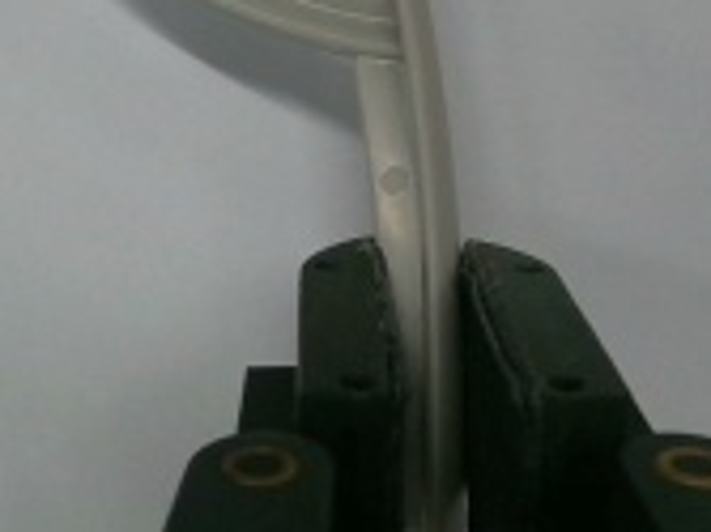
quick q: the spot at (x=474, y=40) farther from cam than the spot at (x=304, y=283)?
1) Yes
2) No
1)
Compute the depth of the spot at (x=291, y=151) in camera coordinates.
1) 0.100 meters
2) 0.336 meters
3) 0.183 meters
1)
I'd like the distance from the camera to the spot at (x=266, y=210).
1) 0.173 meters
2) 0.055 meters
3) 0.098 meters
3)
At what distance from the camera does the spot at (x=500, y=163) appear?
1) 0.173 meters
2) 0.117 meters
3) 0.255 meters
4) 0.080 meters
2)
